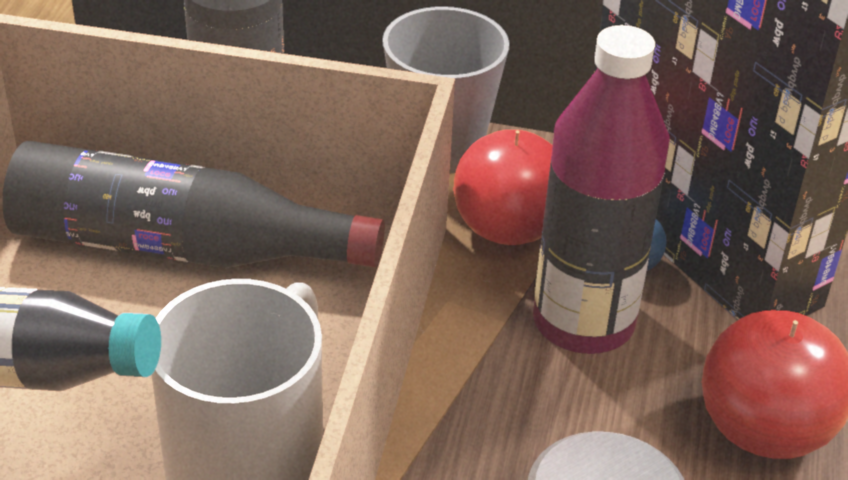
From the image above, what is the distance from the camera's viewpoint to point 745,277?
2.868 ft

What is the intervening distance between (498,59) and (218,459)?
356 millimetres

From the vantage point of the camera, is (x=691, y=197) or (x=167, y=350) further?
(x=691, y=197)

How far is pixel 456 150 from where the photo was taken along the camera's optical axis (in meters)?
0.97

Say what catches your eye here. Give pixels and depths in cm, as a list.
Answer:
- mug (237, 361): 77.8 cm

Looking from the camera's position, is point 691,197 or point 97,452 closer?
point 97,452

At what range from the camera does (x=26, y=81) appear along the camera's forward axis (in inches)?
36.41

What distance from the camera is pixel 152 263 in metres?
0.91

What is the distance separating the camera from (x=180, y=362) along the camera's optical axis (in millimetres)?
754

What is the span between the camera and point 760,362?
30.39 inches

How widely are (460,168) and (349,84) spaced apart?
93 millimetres

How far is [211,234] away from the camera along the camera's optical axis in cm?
87.0

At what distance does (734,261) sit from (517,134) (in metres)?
0.15

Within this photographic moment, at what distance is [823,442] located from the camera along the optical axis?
0.79m

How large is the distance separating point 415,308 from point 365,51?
0.54 meters

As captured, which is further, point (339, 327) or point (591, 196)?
point (339, 327)

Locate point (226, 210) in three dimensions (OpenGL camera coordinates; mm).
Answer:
(-119, 18, -868)

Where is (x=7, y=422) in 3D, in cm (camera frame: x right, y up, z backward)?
(-23.3, -10.2, -80.8)
